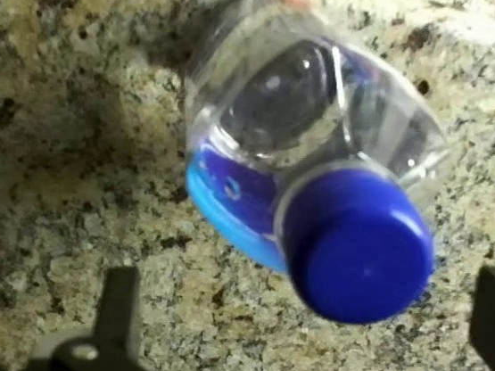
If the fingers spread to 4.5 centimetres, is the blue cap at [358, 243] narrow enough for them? yes
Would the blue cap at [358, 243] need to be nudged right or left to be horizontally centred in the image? left
